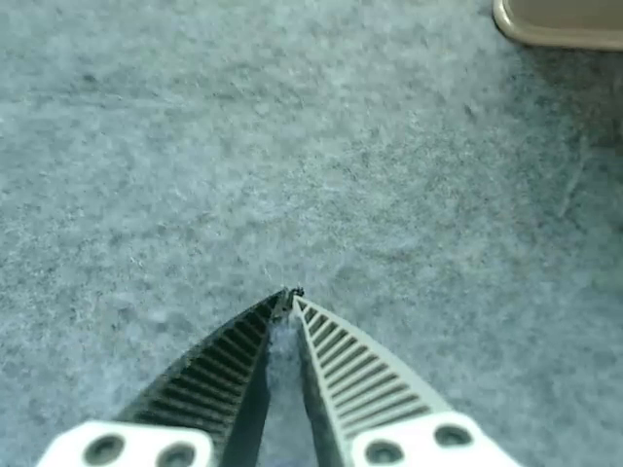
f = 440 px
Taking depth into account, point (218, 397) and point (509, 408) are 97 millimetres apart.
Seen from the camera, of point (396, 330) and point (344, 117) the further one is point (344, 117).
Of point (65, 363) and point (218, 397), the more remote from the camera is point (65, 363).
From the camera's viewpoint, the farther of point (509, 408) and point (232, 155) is point (232, 155).
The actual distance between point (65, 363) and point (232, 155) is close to 99 millimetres.
